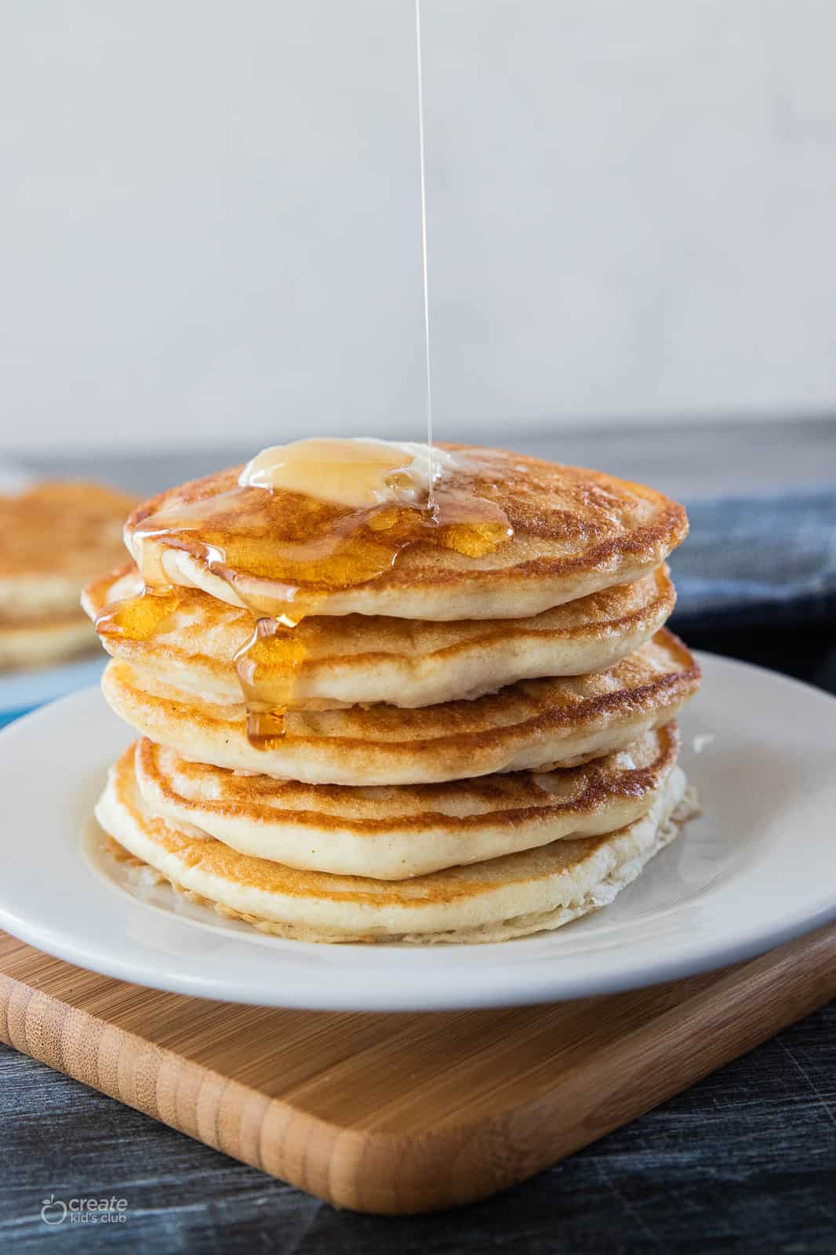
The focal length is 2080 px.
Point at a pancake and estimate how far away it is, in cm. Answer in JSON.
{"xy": [423, 729], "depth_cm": 39.5}
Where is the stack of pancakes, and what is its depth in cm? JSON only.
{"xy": [405, 713], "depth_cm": 39.9}
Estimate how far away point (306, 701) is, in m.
0.393
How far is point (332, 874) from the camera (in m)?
0.401
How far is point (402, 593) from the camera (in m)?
0.384
